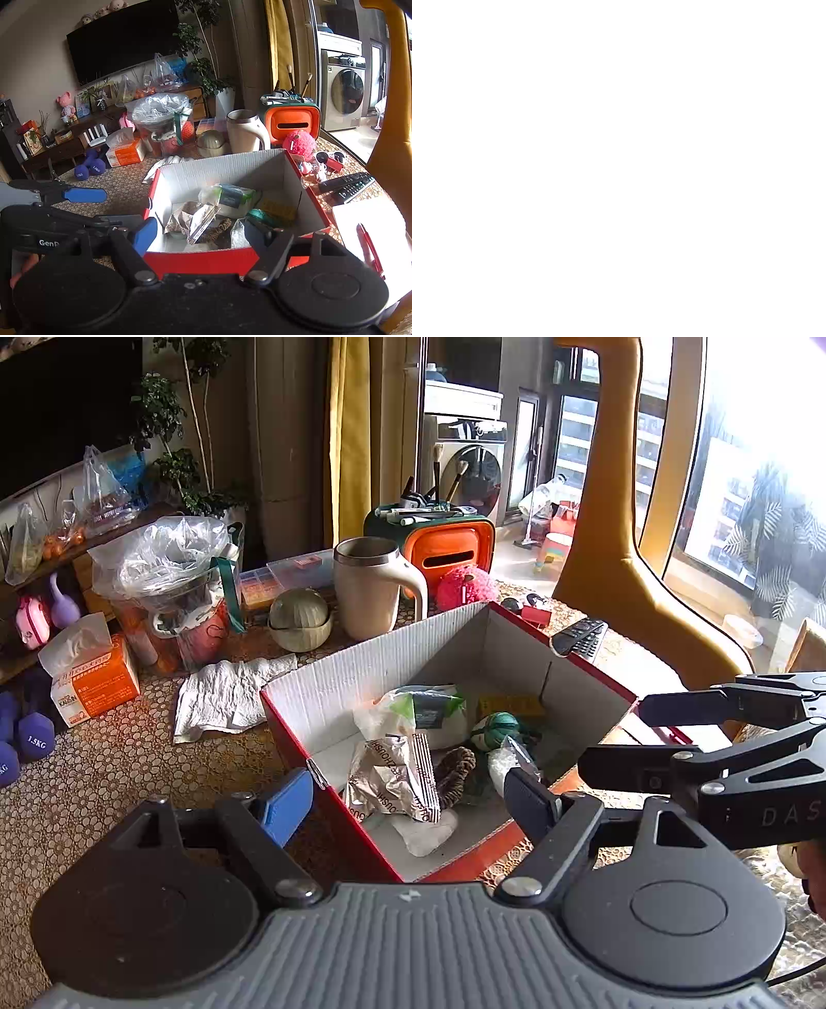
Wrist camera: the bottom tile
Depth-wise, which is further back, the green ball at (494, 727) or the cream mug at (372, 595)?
Between the green ball at (494, 727) and the cream mug at (372, 595), the one lying at greater depth is the cream mug.
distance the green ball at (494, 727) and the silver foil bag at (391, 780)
The vector from the green ball at (494, 727) to the silver foil bag at (391, 780) has a length of 11.0 cm.
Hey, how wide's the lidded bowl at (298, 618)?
Measured across, the lidded bowl at (298, 618) comes to 8.8 cm.
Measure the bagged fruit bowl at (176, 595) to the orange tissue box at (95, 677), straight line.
The actual distance between the bagged fruit bowl at (176, 595) and the orange tissue box at (95, 677) is close to 15.9 cm.
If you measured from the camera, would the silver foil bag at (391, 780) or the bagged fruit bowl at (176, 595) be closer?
In the comparison between the silver foil bag at (391, 780) and the bagged fruit bowl at (176, 595), the closer to the camera is the silver foil bag.
